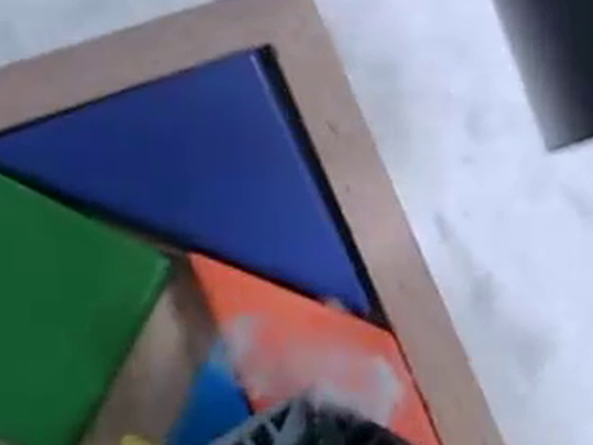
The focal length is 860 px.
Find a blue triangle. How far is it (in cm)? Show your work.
Position in the image: (184, 165)
Edges: (173, 242), (246, 49)
Size in pixels = sqrt((246 - 173)^2 + (242 - 49)^2) = 206 px
Real size ≈ 3.1 cm
Depth = focal length * real size / size in pixels = 860 * 3.1 / 206 = 12.9 cm
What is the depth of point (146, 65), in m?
0.128
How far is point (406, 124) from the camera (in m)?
0.138
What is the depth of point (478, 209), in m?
0.138
